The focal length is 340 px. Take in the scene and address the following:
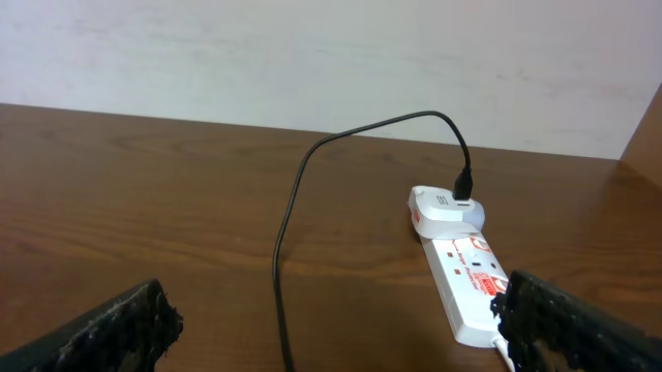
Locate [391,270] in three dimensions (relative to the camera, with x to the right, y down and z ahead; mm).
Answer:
(63, 85, 333)

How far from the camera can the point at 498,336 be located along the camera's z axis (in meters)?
0.26

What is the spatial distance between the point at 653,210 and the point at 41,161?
876 millimetres

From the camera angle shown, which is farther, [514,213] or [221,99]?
[221,99]

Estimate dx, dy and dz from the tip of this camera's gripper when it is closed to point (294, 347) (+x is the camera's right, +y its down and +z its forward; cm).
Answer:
(-2.5, 8.9, 15.8)

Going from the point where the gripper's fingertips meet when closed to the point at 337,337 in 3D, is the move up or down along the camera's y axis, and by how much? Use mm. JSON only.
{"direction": "down", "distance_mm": 86}

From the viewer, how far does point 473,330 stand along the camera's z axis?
0.850 ft

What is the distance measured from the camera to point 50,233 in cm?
33.6

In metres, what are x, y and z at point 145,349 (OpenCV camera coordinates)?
(-0.047, 0.043, 0.086)

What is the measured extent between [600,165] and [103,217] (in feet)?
2.58

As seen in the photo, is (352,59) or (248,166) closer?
(248,166)

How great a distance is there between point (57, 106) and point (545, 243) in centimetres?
80.0

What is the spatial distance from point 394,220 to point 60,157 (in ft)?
1.52

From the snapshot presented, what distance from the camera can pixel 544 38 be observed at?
53.2cm

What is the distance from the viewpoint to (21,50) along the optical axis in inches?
21.62

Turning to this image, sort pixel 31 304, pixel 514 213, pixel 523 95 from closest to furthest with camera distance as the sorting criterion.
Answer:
1. pixel 31 304
2. pixel 514 213
3. pixel 523 95

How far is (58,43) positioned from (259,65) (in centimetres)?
32.8

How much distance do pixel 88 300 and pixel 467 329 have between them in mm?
305

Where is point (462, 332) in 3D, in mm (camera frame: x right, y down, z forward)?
(106, 116, 262)

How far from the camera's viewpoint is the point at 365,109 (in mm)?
594

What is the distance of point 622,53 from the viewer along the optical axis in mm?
541

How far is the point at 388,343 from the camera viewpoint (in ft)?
0.86

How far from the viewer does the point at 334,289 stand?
0.31 m

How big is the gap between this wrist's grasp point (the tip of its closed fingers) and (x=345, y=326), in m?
0.20

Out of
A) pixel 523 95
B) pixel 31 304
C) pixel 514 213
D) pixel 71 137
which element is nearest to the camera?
pixel 31 304

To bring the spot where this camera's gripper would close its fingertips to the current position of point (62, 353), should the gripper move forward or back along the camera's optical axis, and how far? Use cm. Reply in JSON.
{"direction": "back", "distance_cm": 3.3}

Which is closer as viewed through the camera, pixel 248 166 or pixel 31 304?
pixel 31 304
